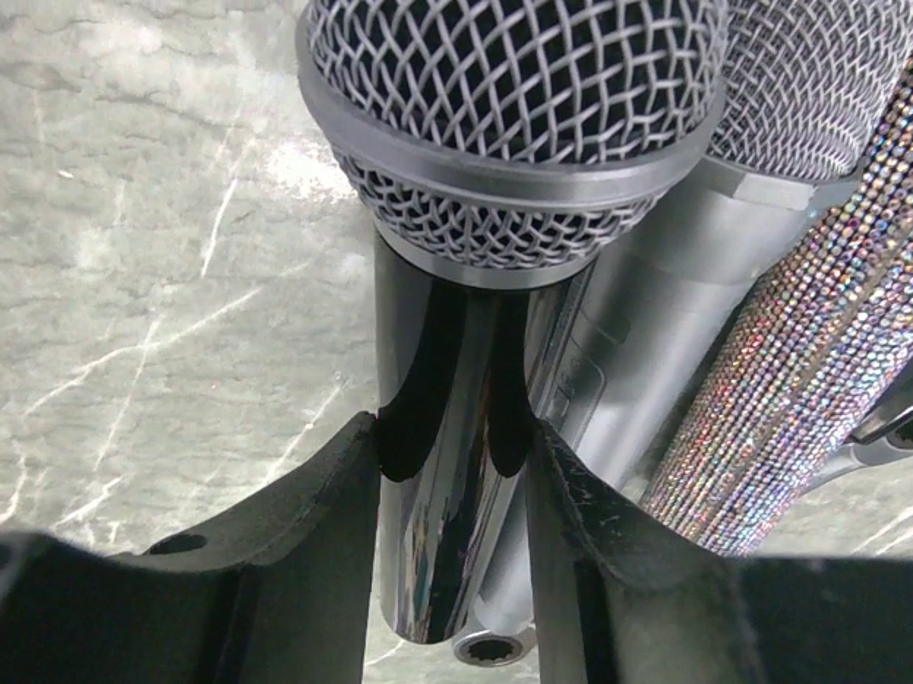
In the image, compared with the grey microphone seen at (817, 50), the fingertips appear lower.
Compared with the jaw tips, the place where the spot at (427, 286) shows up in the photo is higher.
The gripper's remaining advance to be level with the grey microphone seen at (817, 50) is 25 mm.
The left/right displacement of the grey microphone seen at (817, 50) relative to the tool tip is 61 mm to the right.
